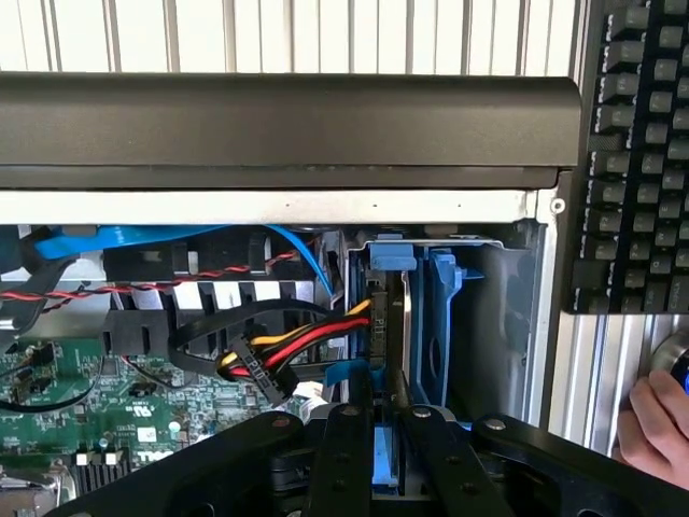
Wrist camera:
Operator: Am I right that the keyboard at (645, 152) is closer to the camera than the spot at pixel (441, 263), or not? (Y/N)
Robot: N.
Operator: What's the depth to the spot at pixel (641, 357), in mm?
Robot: Around 342 mm.
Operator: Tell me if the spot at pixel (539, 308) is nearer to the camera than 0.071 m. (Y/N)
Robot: N.
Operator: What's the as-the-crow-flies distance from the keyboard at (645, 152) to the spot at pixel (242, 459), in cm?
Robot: Around 30.9 cm.
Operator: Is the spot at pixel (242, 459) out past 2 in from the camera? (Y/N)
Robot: Y.
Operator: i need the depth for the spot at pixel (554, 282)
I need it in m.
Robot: Around 0.149 m.
